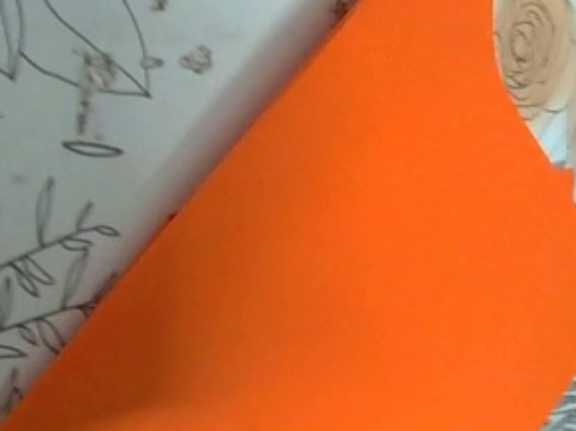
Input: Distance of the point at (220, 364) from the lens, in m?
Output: It's about 0.107 m away.
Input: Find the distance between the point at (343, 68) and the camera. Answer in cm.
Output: It's roughly 11.2 cm from the lens.
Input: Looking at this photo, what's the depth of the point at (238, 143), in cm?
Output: Close to 10.2 cm.
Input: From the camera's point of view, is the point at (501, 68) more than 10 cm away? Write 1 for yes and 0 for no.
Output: 1
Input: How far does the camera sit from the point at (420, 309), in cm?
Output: It's 13.8 cm away.
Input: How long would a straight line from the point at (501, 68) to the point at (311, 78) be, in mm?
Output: Around 50 mm.
